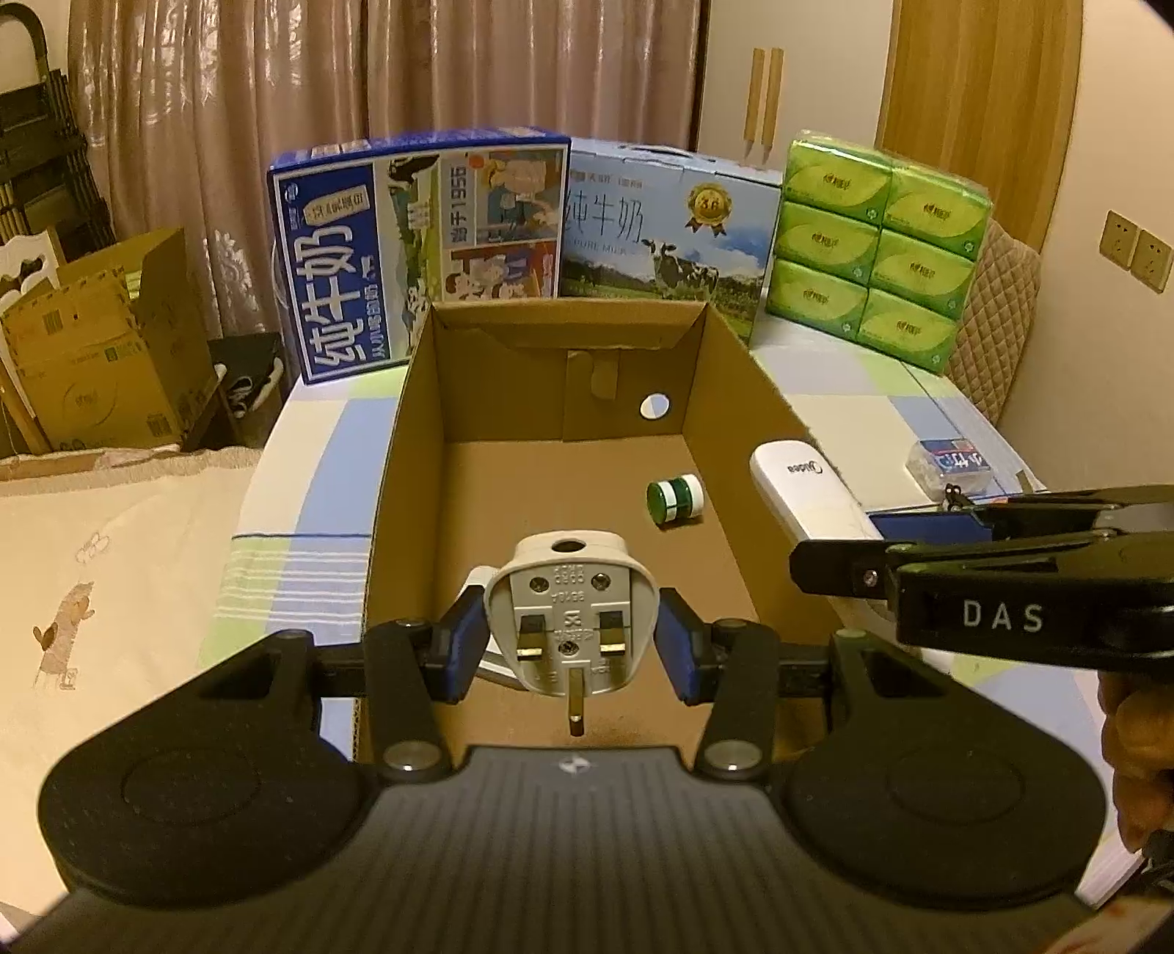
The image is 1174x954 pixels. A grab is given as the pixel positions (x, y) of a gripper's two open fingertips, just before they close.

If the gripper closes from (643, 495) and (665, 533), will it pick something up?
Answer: Yes

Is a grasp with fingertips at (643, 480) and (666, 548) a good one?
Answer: Yes

